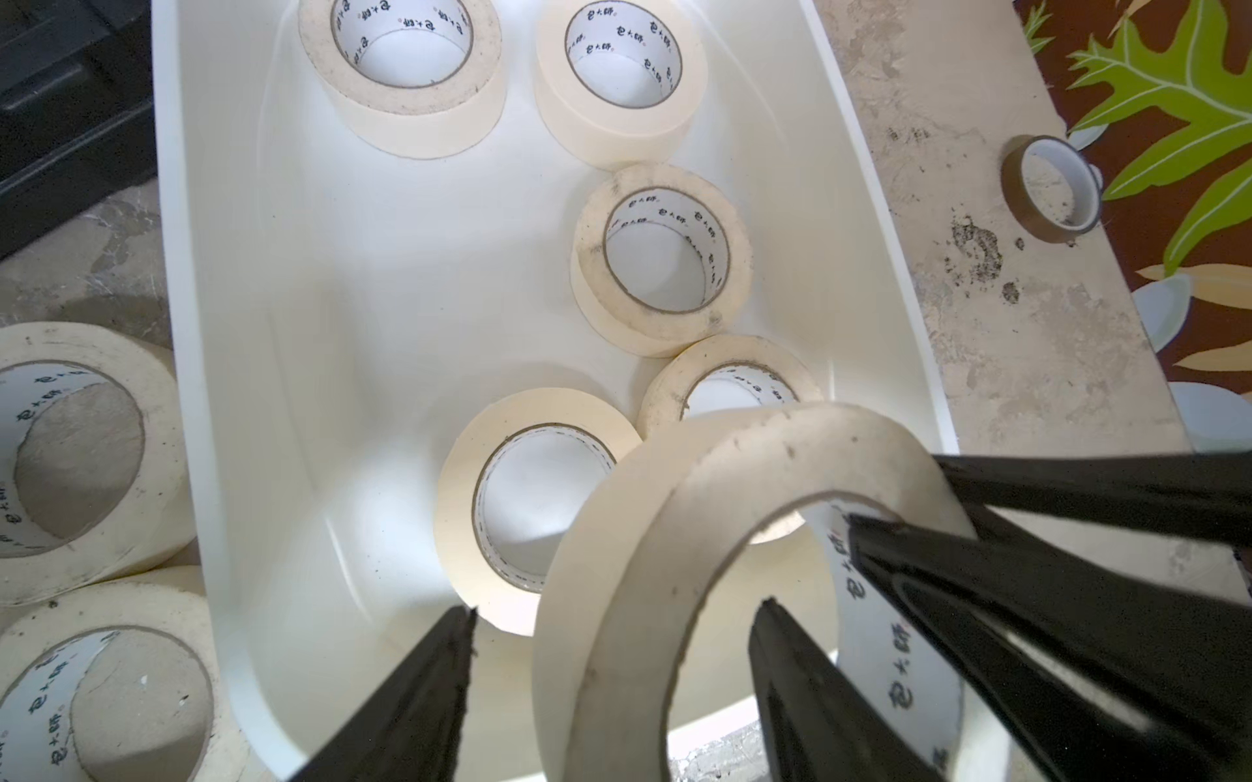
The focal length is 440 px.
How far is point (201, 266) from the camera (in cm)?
17.0
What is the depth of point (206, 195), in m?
0.181
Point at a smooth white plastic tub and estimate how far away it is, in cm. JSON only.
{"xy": [372, 300], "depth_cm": 26.4}
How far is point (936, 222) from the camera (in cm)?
37.2
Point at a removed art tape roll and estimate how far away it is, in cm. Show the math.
Location: (658, 193)
Endpoints: (614, 176), (700, 339)
Apparent span = sqrt((700 - 614)**2 + (339 - 176)**2) = 184 px
Physical span ~ 10.9 cm
Depth = focal length * physical span / apparent span = 440 * 10.9 / 184 = 26.1 cm
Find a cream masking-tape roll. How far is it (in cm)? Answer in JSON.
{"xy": [406, 58], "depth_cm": 30.0}
